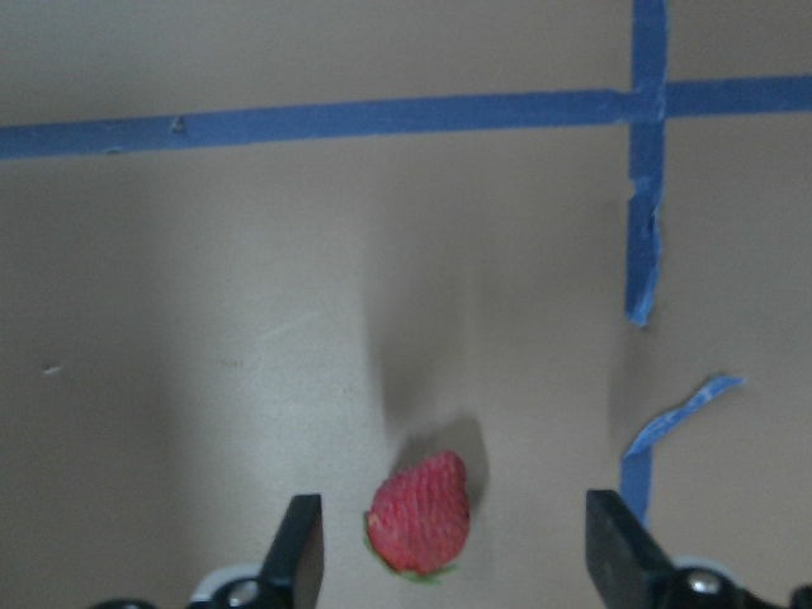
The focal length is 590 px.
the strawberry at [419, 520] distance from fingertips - 9mm
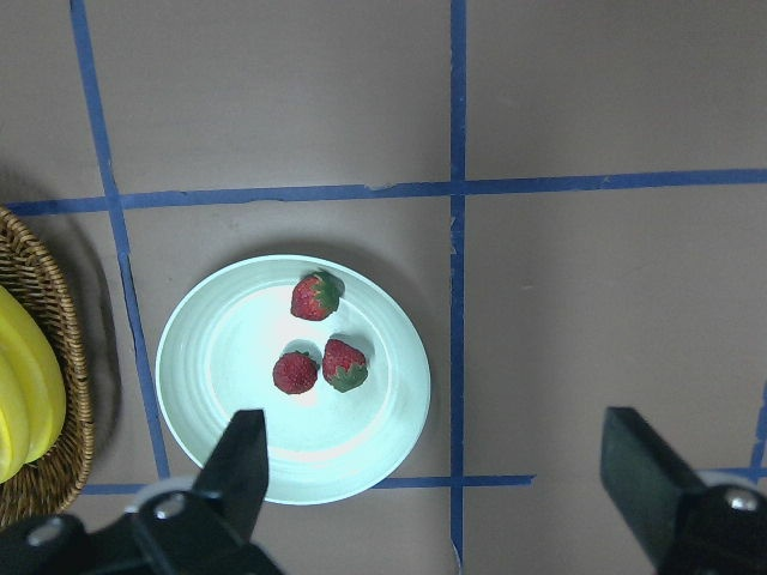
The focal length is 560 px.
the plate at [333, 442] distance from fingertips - 295mm
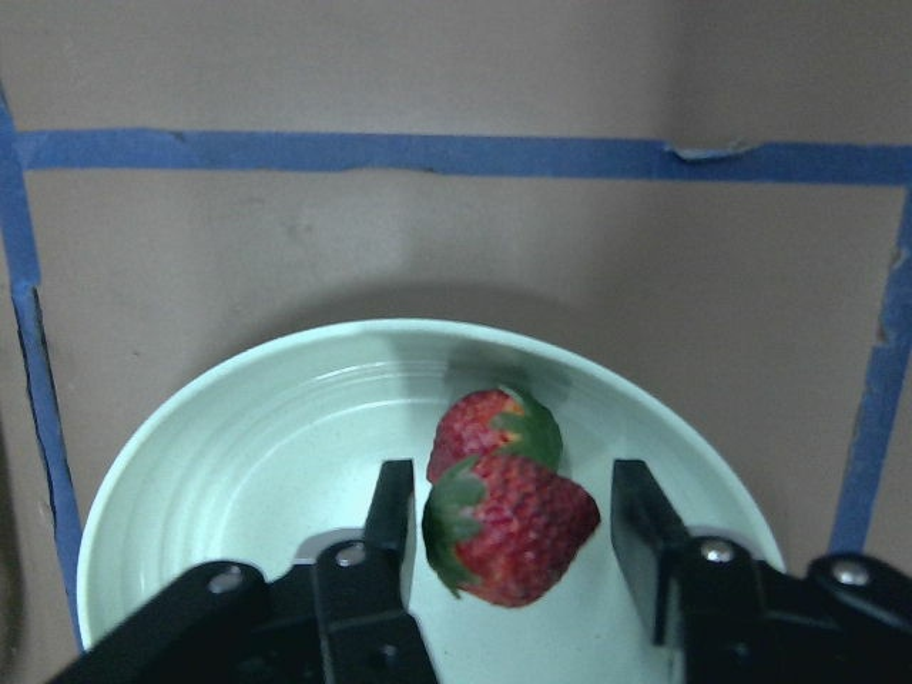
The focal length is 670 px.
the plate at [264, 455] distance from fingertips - 75mm
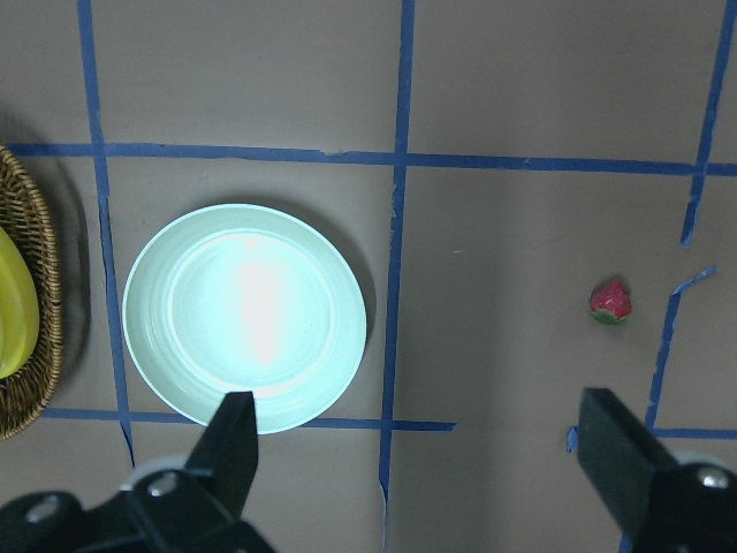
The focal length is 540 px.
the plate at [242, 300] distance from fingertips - 318mm
